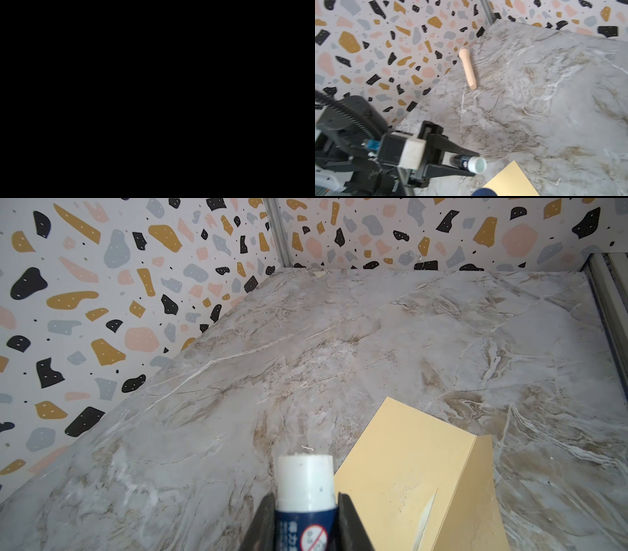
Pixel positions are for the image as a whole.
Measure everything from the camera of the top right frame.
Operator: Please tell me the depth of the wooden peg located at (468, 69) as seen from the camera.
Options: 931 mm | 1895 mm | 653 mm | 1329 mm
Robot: 653 mm
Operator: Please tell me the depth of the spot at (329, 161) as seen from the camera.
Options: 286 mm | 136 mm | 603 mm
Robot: 286 mm
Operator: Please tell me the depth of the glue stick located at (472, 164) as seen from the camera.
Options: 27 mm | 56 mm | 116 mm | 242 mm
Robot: 242 mm
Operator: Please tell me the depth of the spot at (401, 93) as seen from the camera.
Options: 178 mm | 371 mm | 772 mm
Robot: 772 mm
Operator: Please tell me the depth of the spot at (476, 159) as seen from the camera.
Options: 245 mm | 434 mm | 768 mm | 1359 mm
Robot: 245 mm
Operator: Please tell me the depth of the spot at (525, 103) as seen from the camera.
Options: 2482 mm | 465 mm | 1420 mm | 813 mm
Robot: 465 mm
